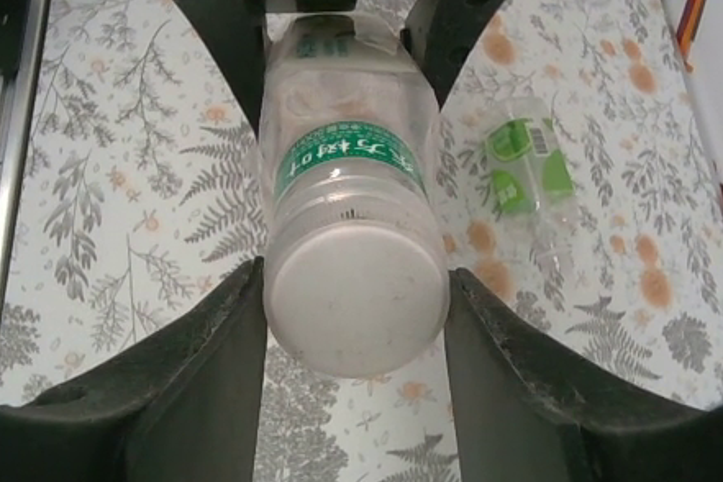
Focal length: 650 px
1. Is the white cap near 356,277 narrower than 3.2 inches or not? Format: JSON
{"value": true}
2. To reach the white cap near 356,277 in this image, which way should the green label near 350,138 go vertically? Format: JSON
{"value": "down"}
